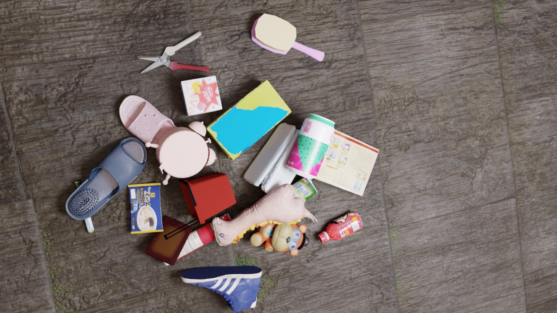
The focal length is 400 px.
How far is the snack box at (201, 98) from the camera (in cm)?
109.0
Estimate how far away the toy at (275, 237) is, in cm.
117.4
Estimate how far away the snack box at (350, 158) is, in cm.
119.1
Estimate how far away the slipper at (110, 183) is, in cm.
104.4
